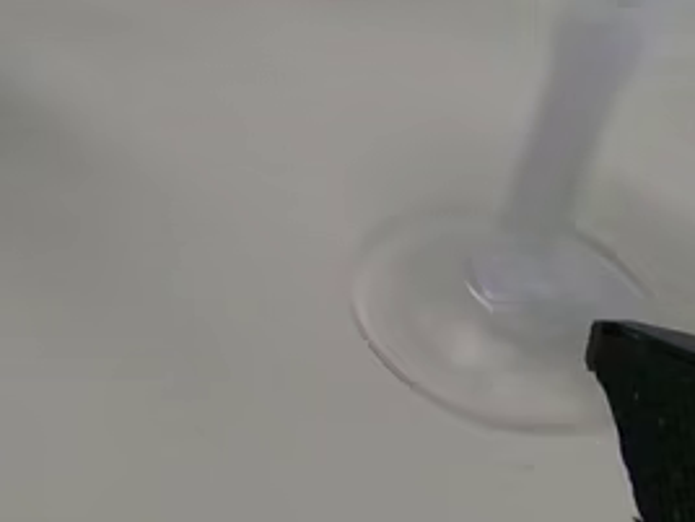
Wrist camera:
distance the point at (584,253) and the point at (398,377)
(A) 0.009 m
(B) 0.063 m
(C) 0.033 m
(D) 0.017 m
=> B
How far away from the viewer does the point at (530,320) sit?
(A) 0.120 m
(B) 0.237 m
=> B
Tell me if the point at (540,341) is nearer to the camera than 0.1 m.
(A) No
(B) Yes
=> A
hey which is further back, the point at (639,435) or the point at (387,460)
(A) the point at (639,435)
(B) the point at (387,460)
=> B
depth from camera for the point at (312,325)
(A) 0.720 m
(B) 0.404 m
(C) 0.227 m
(D) 1.282 m
=> C
